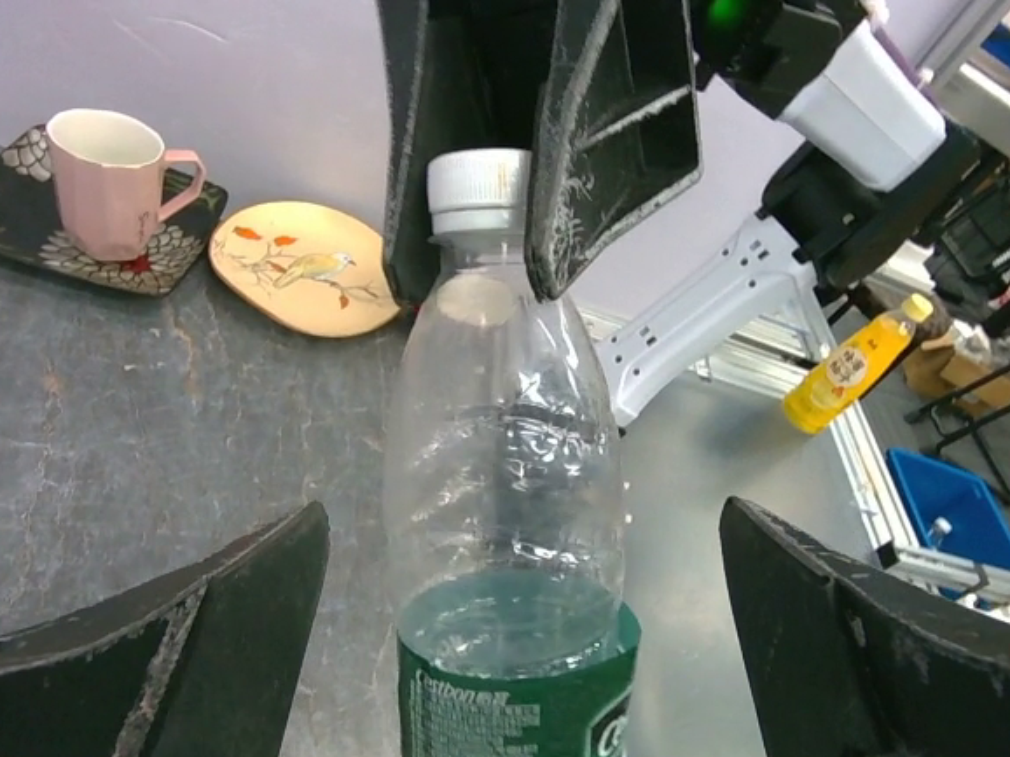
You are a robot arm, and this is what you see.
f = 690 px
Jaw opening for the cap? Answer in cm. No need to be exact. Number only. 2
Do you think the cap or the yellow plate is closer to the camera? cap
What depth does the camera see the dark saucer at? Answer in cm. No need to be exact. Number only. 62
